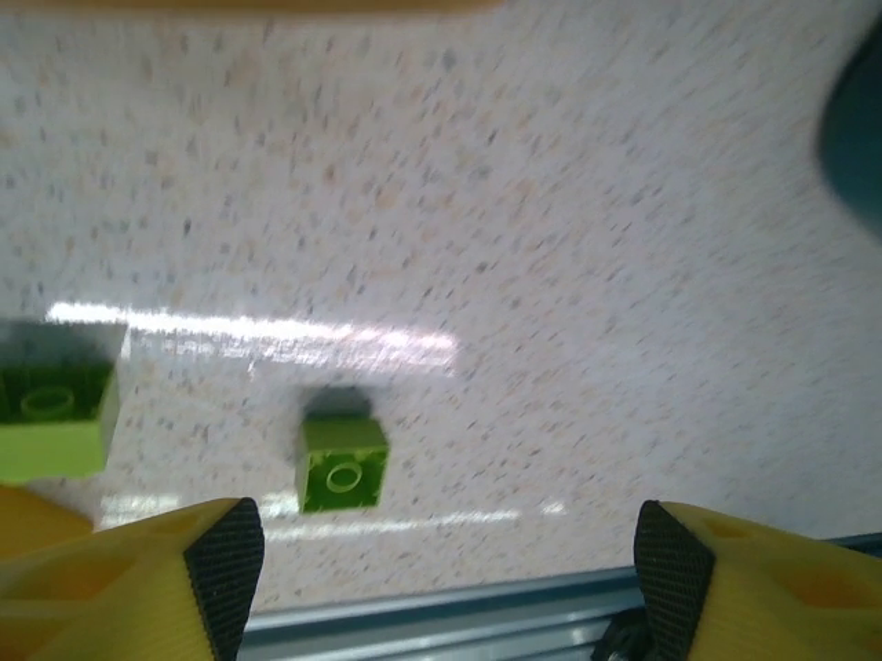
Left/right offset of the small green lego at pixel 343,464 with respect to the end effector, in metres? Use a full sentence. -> Laterally, the small green lego at pixel 343,464 lies away from the gripper tips by 0.040m to the left.
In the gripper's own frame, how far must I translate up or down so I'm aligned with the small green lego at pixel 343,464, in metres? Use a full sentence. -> The up/down offset of the small green lego at pixel 343,464 from the tool axis, in the gripper's frame, is 0.065m down.
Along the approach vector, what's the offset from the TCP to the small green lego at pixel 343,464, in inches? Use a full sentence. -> Along where the gripper points, the separation between its tips and the small green lego at pixel 343,464 is 3.5in.
